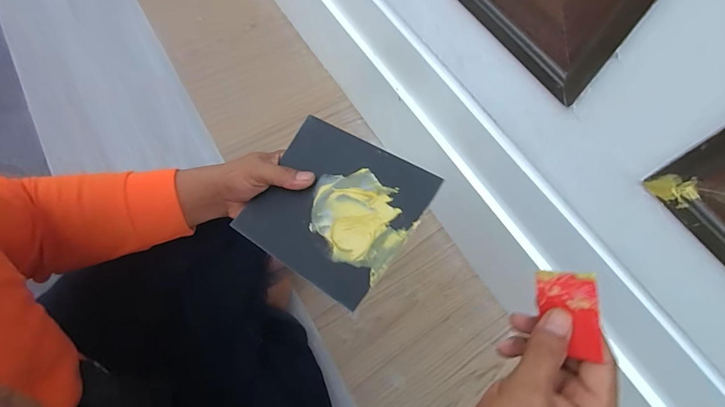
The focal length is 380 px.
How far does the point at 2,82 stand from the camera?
3.104 feet

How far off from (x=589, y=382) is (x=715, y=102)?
0.217 metres

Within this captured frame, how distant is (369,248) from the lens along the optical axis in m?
0.368

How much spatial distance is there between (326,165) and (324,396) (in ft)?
0.975

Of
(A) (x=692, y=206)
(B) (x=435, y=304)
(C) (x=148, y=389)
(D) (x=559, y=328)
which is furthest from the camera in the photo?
(B) (x=435, y=304)

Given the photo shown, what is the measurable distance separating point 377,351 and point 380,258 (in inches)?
13.99

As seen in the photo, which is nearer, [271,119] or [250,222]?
[250,222]

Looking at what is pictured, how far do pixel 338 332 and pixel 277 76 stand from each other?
582 millimetres

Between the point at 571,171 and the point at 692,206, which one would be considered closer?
the point at 692,206

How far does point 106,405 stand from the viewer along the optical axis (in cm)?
43.5

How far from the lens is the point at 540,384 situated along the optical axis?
0.244 m

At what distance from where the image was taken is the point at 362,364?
2.118 ft

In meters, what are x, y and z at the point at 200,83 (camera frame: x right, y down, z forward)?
(-0.374, -0.277, 0.885)

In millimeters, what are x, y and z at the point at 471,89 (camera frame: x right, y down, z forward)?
(146, -153, 515)

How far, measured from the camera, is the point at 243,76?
0.885 metres

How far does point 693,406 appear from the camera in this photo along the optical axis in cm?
49.8

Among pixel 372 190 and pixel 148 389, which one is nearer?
pixel 372 190

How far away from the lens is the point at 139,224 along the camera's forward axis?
0.425 m

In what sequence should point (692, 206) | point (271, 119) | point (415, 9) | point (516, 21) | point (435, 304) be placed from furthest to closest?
point (271, 119), point (435, 304), point (415, 9), point (516, 21), point (692, 206)

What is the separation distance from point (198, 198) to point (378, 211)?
205 millimetres

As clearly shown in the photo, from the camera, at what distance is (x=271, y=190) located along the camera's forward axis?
41.5 centimetres

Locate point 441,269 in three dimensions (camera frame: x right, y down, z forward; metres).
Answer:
(0.147, 0.122, 0.713)

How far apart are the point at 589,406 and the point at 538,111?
0.979 ft
